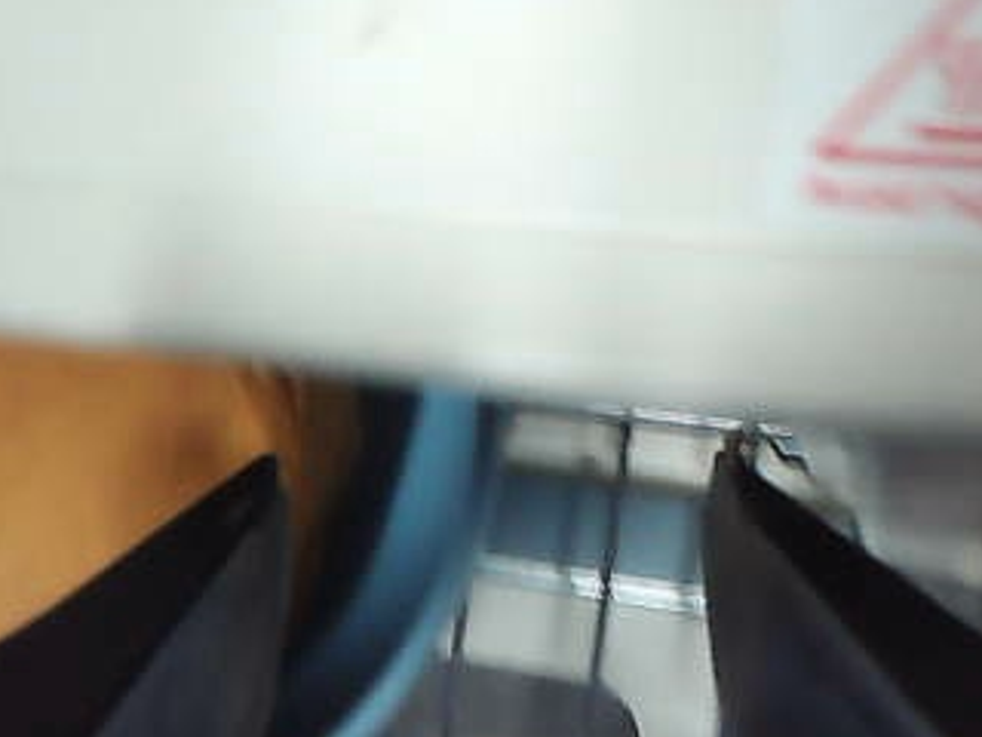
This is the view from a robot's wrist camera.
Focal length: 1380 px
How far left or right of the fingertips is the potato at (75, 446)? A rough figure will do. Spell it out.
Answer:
left two inches
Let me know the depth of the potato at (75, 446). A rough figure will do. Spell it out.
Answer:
seven inches
